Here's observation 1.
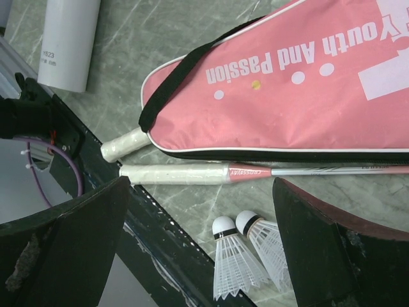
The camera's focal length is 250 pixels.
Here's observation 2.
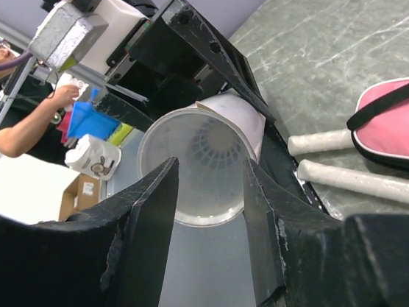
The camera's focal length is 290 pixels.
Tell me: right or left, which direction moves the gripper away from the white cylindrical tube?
left
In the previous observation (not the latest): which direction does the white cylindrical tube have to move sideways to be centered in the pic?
right
